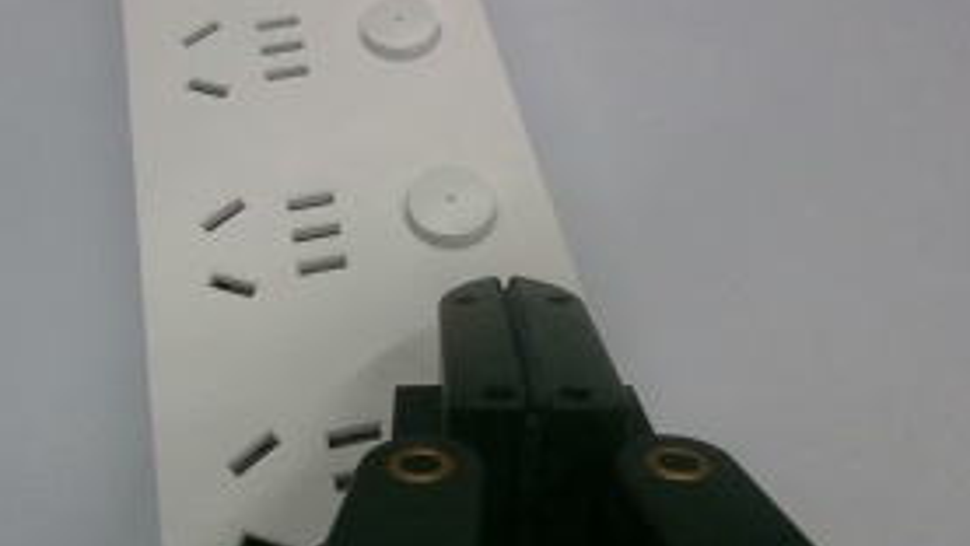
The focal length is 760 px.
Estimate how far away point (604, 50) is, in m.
0.185
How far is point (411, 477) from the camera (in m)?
0.074
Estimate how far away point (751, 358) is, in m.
0.152
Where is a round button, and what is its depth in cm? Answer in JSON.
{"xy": [449, 208], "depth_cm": 12.3}
